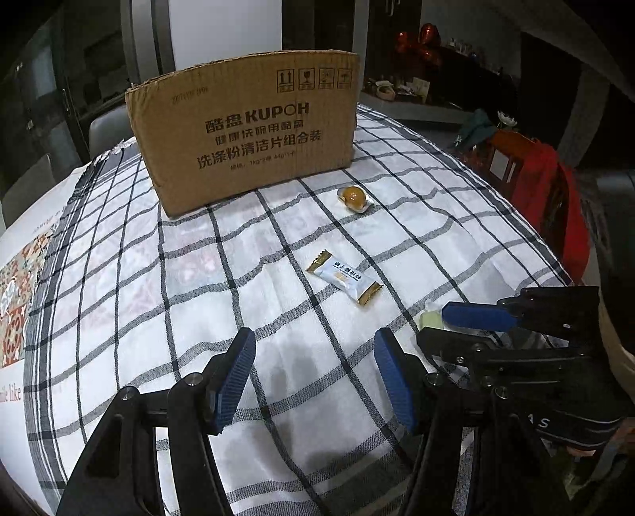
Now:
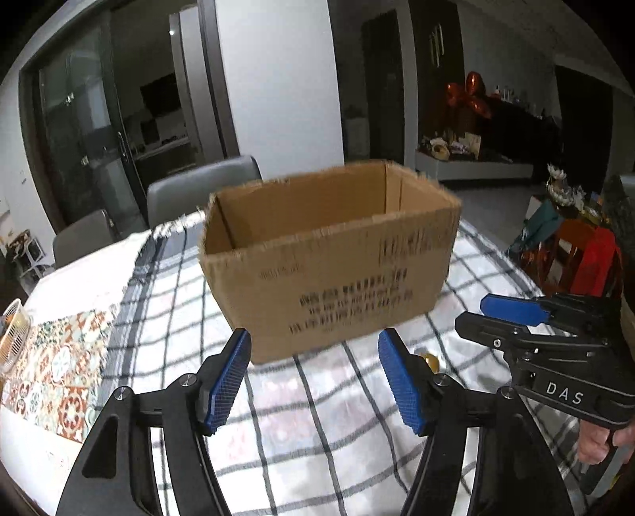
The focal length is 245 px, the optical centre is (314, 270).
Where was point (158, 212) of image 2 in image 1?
[98, 145]
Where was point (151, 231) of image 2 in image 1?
[91, 161]
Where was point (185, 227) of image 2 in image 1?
[123, 148]
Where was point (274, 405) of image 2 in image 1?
[183, 247]
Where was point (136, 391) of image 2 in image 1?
[64, 280]
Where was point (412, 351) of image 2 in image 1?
[326, 193]
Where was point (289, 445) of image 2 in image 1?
[193, 283]
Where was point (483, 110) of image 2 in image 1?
[432, 57]
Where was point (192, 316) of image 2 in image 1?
[121, 202]
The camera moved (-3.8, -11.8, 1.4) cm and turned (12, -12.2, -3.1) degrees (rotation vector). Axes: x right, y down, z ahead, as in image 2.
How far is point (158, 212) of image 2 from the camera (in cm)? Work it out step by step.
In image 1: (98, 145)
Lens distortion: too large to triangulate
Depth by eye ≈ 61.0 cm
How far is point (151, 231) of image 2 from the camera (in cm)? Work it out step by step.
In image 1: (91, 161)
Lens distortion: too large to triangulate
Depth by eye ≈ 57.6 cm
